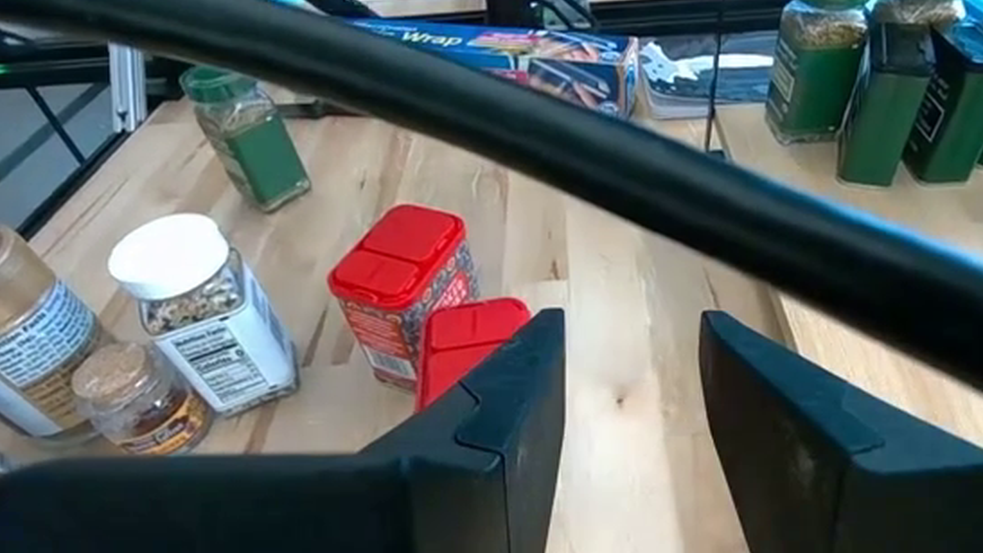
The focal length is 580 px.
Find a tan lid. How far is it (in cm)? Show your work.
Location: (108, 377)
Endpoints: (74, 373), (151, 373)
Span in the image = 151 − 74 = 77 px
Physical span ≈ 3.6 cm
Distance = focal length × physical span / span in the image = 580 × 3.6 / 77 = 27.1 cm
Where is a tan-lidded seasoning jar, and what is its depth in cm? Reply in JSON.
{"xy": [141, 403], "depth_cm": 27.2}
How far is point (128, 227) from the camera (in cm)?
44.1
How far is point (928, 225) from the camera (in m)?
0.337
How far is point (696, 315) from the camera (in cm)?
35.2
